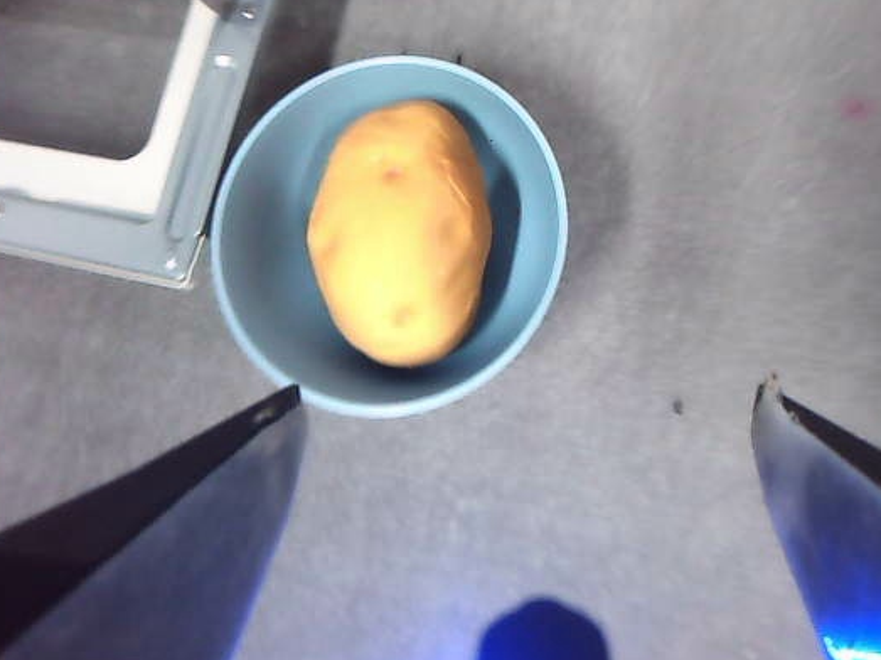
The potato is the target. Which way does the blue bowl near <265, 282> have to move in the image to reach it, right or left? Answer in JSON.
=> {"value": "right"}
Will moving the gripper forward by 20cm undershoot the potato at the fingertips? Answer in JSON.
=> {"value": false}
